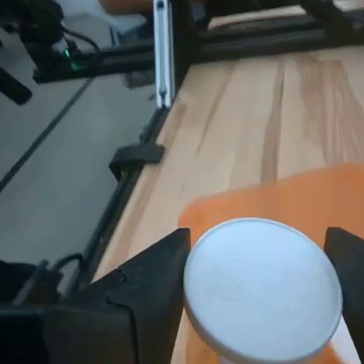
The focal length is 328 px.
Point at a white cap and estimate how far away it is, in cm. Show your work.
Position in the image: (263, 265)
Edges: (184, 290), (341, 290)
Size in pixels = 341 - 184 = 157 px
Real size ≈ 4.2 cm
Depth = focal length · real size / size in pixels = 328 · 4.2 / 157 = 8.8 cm
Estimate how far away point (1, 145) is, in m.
2.093
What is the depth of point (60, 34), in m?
0.541
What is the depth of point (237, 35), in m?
0.499
